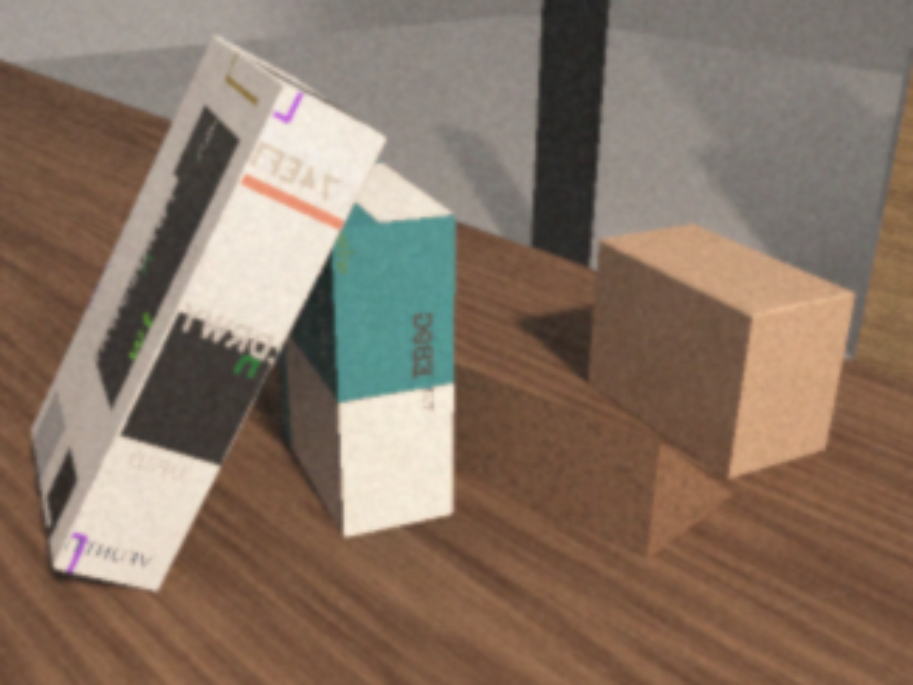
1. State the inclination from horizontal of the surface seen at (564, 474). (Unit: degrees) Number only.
90
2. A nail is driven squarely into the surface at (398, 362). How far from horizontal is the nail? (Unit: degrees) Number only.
0
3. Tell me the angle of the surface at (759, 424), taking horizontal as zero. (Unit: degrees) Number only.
90
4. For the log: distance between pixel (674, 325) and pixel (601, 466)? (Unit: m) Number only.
0.071
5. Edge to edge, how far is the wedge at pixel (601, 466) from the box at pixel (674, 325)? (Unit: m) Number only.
0.006
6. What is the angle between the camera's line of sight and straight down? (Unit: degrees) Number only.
67
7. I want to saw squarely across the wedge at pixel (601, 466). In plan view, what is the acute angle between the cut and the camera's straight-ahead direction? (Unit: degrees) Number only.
42
